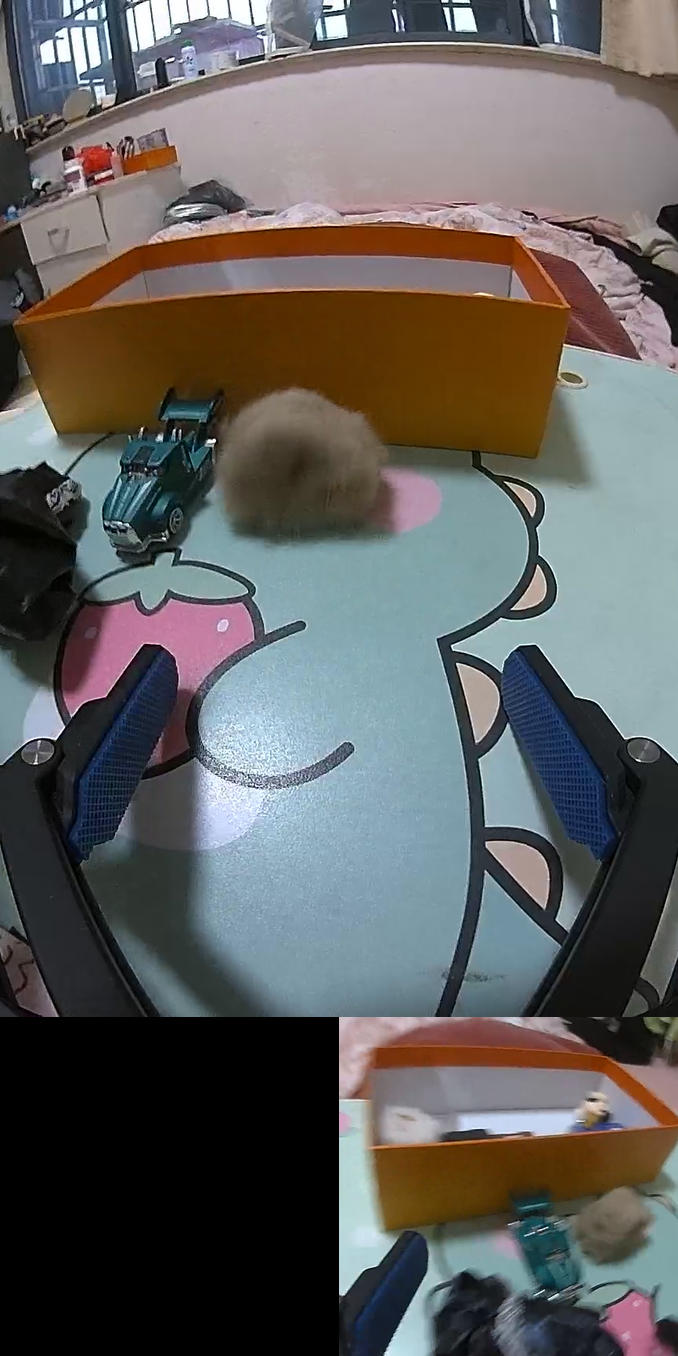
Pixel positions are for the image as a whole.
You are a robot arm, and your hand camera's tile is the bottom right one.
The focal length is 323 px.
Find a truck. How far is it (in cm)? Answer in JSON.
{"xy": [546, 1247], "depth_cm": 18.2}
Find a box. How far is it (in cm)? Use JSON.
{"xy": [524, 1154], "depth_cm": 19.0}
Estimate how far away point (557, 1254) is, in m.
0.183
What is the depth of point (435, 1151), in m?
0.161
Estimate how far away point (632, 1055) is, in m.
1.140
